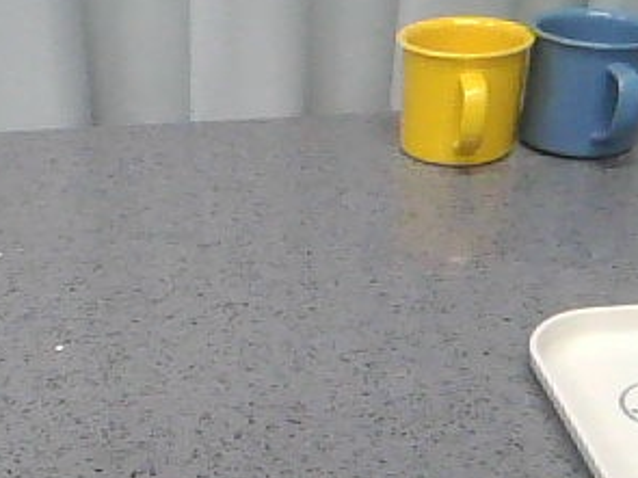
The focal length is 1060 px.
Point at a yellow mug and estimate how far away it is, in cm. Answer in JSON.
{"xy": [463, 63], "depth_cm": 58.5}
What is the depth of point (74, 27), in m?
0.683
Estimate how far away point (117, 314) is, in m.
0.493
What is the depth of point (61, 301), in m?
0.506
